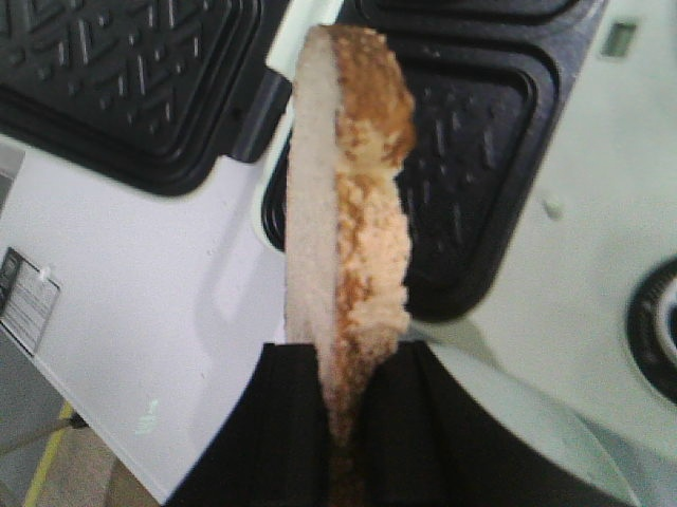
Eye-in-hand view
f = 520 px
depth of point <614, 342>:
181 millimetres
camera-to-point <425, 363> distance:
109 millimetres
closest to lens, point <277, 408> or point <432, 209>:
Point <277, 408>
